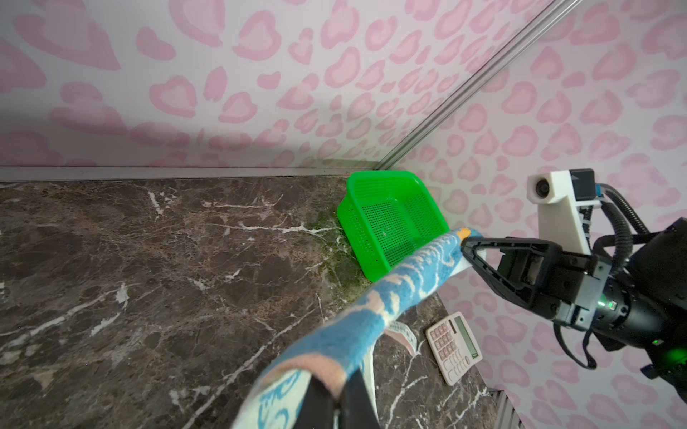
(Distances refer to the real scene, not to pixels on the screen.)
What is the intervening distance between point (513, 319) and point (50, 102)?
3.208 feet

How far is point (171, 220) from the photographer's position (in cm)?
36.7

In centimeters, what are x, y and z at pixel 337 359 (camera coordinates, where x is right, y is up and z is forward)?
(0.1, -4.5, 7.9)

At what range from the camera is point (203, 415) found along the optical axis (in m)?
0.289

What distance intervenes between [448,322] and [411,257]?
1.888ft

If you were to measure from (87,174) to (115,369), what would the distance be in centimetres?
24.4

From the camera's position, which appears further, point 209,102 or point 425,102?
point 425,102

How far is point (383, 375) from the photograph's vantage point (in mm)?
467

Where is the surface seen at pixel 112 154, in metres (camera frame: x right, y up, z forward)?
(-0.325, 0.081, 0.353)

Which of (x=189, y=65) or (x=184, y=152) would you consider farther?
(x=184, y=152)

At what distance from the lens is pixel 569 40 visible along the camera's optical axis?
522 mm

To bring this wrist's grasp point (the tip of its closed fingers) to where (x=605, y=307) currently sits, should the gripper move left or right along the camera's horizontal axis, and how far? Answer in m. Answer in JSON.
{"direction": "right", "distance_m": 0.260}

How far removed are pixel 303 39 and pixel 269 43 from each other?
2.01 inches

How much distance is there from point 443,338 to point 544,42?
27.28 inches

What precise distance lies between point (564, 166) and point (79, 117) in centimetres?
88.3

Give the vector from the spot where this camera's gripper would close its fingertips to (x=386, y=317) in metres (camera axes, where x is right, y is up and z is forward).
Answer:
(0.024, 0.007, 0.015)

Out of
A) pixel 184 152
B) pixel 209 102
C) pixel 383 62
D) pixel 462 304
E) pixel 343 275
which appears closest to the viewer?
pixel 209 102

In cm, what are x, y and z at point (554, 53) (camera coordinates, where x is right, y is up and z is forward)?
(49.5, 33.6, 54.0)

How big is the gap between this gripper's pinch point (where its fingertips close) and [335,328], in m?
0.010

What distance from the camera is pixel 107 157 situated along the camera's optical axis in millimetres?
354

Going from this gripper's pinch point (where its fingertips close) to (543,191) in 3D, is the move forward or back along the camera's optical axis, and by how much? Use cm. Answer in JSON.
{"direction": "forward", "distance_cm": 16.5}

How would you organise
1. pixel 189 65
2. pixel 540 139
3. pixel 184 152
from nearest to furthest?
pixel 189 65 → pixel 184 152 → pixel 540 139

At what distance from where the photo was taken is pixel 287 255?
463 millimetres

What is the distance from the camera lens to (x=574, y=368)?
58.6 cm

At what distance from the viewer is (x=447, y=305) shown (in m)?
0.775

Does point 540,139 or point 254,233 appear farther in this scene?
point 540,139

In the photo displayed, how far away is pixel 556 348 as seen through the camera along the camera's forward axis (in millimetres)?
605
